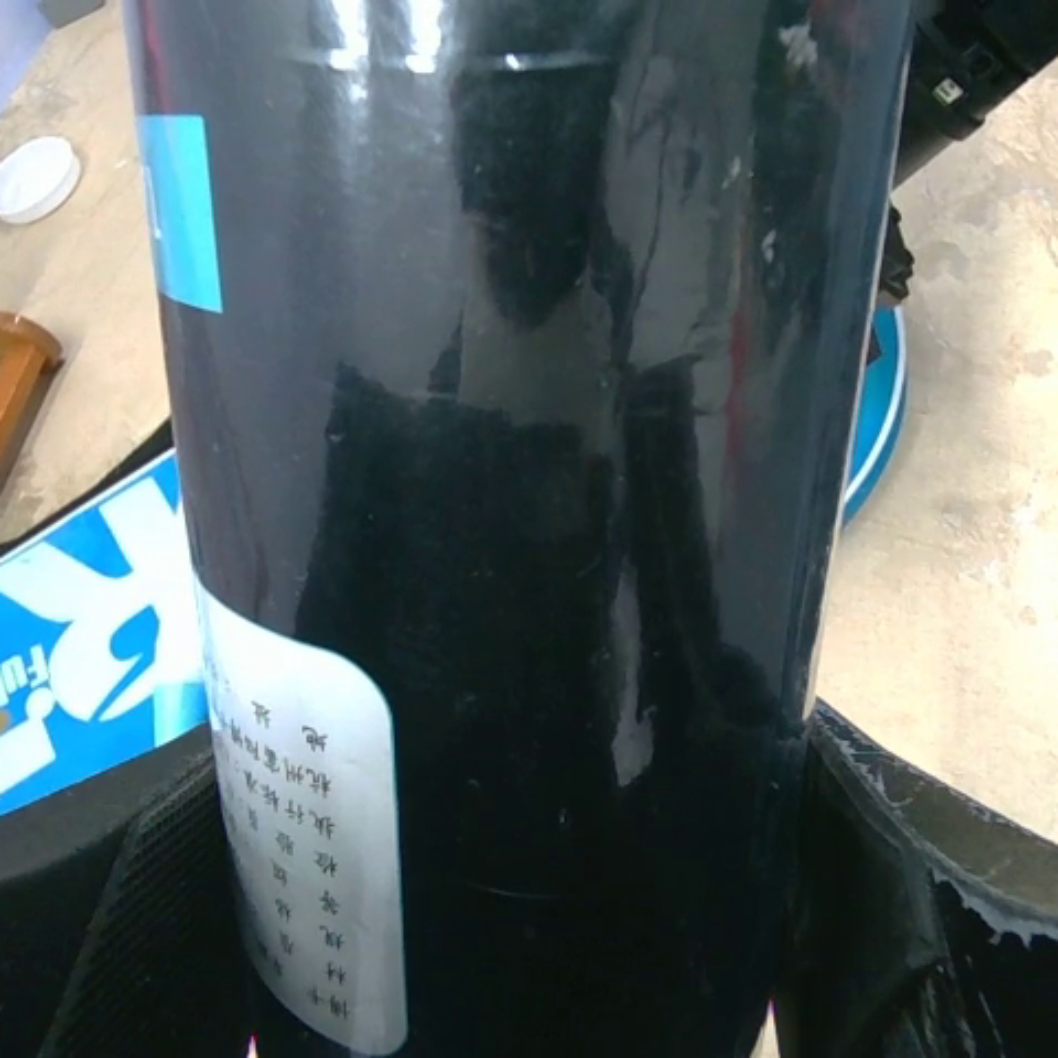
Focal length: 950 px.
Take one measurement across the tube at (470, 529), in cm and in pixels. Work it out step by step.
Actual size ≈ 5.7 cm
Opposite edges: (190, 529), (836, 529)
Apparent size = 836 - 190 = 646 px
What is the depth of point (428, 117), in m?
0.06
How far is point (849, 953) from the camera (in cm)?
9.6
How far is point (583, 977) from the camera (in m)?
0.09
